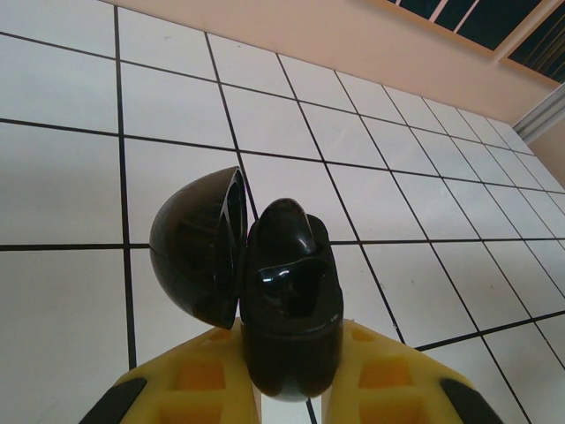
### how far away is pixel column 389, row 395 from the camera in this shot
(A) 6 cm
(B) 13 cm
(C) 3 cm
A

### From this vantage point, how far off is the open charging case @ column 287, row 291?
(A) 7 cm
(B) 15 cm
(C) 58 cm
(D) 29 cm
A

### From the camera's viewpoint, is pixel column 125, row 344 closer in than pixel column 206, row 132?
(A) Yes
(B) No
A

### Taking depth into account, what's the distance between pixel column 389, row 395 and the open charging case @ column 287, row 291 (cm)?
3 cm

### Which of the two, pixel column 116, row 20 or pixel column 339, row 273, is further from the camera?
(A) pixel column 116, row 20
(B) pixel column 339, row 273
A

